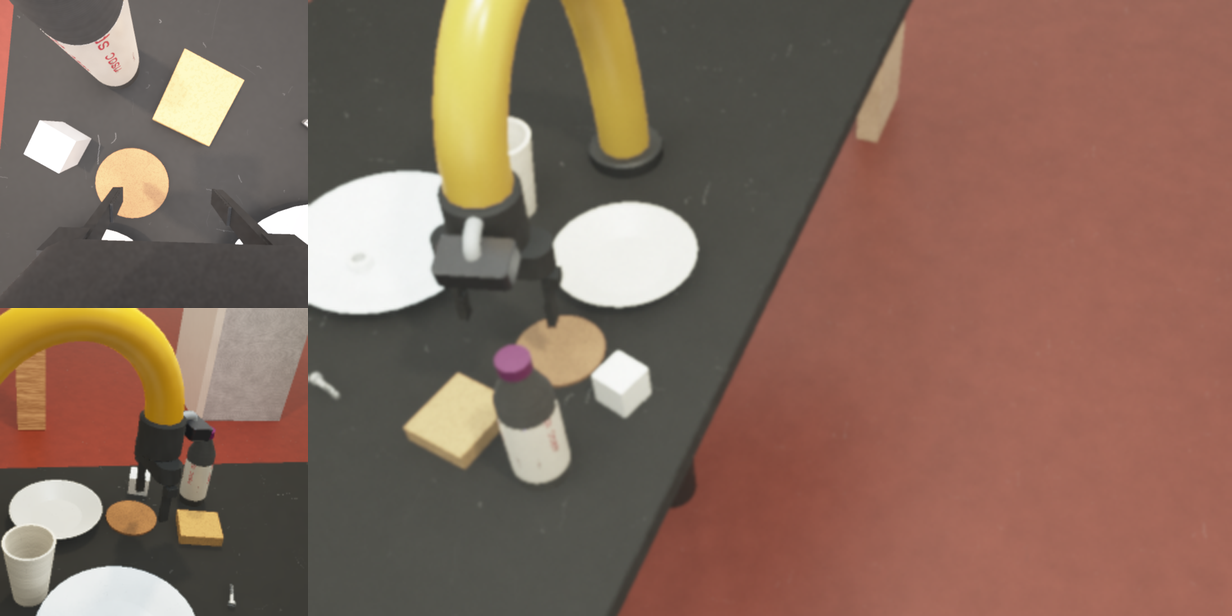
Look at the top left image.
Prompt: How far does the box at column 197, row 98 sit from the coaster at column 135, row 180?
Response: About 0.120 m apart.

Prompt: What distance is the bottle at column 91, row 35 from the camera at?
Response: Looks like 0.076 m.

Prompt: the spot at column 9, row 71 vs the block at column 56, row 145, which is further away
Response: Looks like the spot at column 9, row 71.

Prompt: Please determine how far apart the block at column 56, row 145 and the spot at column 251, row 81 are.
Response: Around 0.225 m, point to point.

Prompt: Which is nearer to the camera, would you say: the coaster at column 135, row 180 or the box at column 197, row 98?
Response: It looks like the box is nearer.

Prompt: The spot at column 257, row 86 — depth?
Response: I'd estimate 0.177 m.

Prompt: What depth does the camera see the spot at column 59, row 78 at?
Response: Somewhere near 0.174 m.

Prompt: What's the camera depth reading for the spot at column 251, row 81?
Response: 0.176 m.

